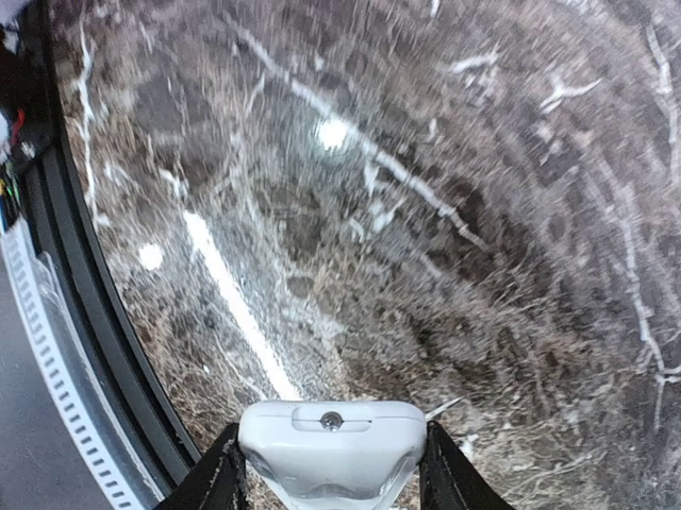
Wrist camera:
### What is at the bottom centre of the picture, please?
White gripper part with a screw

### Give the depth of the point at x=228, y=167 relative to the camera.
Approx. 240mm.

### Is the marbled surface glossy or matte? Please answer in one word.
Glossy

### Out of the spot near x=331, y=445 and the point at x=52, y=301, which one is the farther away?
The point at x=52, y=301.

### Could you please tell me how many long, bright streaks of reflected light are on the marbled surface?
There is one long, bright streak of reflected light.

